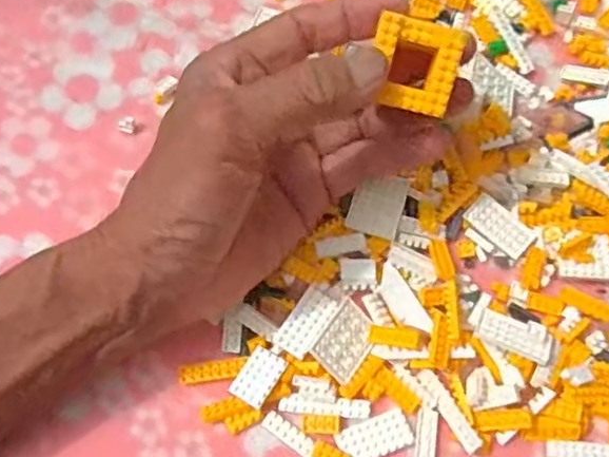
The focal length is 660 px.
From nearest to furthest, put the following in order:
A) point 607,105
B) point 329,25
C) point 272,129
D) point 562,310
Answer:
point 272,129, point 329,25, point 562,310, point 607,105

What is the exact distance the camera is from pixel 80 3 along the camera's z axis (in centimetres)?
36.7

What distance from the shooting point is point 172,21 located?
0.36m

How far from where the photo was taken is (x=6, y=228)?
312mm

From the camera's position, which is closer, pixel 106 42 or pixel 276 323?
pixel 276 323

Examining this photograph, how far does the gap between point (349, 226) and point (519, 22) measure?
0.16m

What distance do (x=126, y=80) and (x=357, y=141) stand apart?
5.33 inches

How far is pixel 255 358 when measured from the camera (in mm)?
284

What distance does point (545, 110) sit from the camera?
35.3 cm

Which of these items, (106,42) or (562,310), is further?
(106,42)

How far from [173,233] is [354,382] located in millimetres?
111

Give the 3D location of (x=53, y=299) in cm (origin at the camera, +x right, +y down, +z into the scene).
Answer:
(-9.2, 2.6, 23.5)

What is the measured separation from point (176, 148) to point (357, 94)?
0.07 m

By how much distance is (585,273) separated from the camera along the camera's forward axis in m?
0.31

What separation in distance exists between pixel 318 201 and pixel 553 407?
0.14m

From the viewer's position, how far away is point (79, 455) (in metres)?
0.27

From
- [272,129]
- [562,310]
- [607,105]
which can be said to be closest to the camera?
[272,129]

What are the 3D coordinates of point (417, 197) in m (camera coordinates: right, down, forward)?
(0.054, -0.014, 0.319)

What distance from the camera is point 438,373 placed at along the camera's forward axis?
0.951ft

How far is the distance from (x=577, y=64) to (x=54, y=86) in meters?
0.28

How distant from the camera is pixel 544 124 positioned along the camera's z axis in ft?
1.15

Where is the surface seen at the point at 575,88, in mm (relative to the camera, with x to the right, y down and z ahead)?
(143, -74, 361)

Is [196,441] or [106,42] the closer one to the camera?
[196,441]
